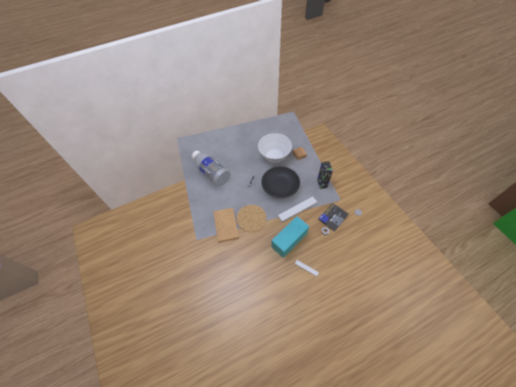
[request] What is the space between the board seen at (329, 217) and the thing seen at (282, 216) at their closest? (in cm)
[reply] 3.5 cm
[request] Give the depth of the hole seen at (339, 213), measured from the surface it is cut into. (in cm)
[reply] 0.3 cm
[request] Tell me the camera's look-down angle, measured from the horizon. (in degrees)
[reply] 58°
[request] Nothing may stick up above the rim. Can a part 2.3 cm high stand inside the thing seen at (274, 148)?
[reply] yes
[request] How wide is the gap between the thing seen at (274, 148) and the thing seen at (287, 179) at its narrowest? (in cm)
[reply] 1.8 cm
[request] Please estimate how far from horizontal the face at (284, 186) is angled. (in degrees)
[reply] 0°
